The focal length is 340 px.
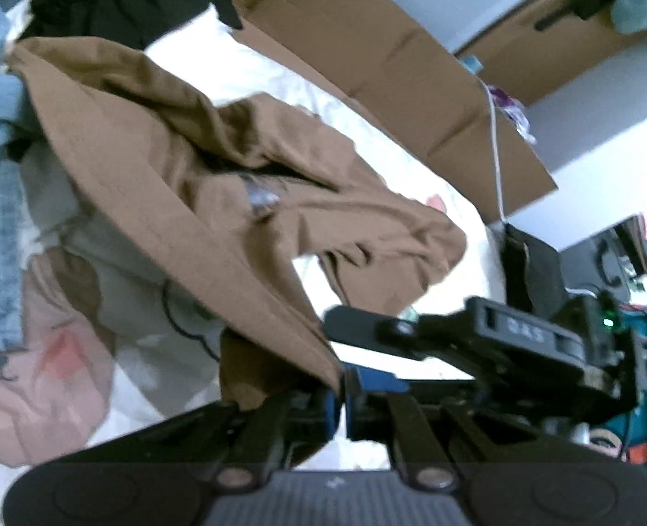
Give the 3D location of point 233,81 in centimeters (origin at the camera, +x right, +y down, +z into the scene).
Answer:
(-12.7, -25.5, 42.0)

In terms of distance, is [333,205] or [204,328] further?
[333,205]

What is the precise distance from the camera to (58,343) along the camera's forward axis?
0.192m

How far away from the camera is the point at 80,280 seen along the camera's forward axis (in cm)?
22.4

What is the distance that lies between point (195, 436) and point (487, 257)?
682 millimetres

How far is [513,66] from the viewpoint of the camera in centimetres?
64.8

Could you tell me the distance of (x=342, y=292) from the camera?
1.089ft

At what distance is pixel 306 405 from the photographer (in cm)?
9.8

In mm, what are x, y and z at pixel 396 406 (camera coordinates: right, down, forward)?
(20, 40, 88)

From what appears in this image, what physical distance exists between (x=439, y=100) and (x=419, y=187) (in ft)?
0.607

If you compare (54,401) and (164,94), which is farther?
(164,94)

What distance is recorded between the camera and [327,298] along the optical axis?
0.323 meters

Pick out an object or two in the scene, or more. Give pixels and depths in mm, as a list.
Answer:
- brown garment (191, 157): 283 mm

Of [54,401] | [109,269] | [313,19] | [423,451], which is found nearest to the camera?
[423,451]

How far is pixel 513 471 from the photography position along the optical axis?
5.0cm

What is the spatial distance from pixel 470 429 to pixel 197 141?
0.300 metres

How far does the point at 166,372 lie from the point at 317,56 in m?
0.627

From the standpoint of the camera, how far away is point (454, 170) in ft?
2.220
